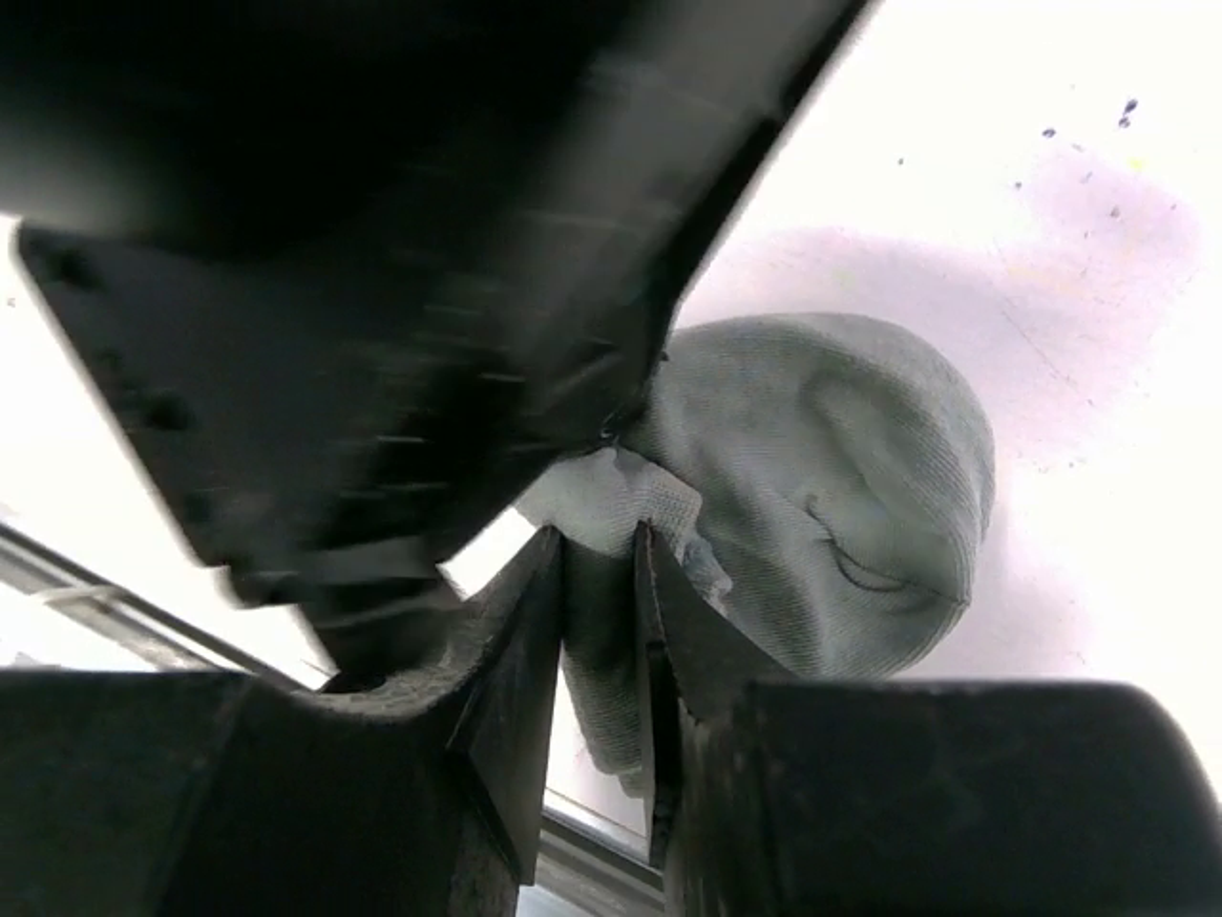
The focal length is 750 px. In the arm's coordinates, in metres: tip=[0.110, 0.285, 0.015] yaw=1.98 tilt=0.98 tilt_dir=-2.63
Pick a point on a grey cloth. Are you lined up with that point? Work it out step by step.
Grey cloth: pixel (808, 453)
Going straight down, the gripper lands at: (600, 547)
Gap right in the picture ≈ 0.041 m
Gap up in the picture ≈ 0.019 m
Picture right, in the arm's axes = (cos(yaw), sin(yaw)) = (cos(1.98), sin(1.98)) = (-0.398, 0.917)
Picture up, in the arm's axes = (-sin(yaw), cos(yaw)) = (-0.917, -0.398)
Move = gap right * picture right + gap up * picture up = 0.041 * (-0.398, 0.917) + 0.019 * (-0.917, -0.398) = (-0.034, 0.030) m
Target = tip + move = (0.110, 0.285) + (-0.034, 0.030) = (0.076, 0.315) m
Length of the move = sqrt((-0.034)^2 + 0.030^2) = 0.045 m
Lined up (within 0.02 m)? 0.045 >= 0.02, so no
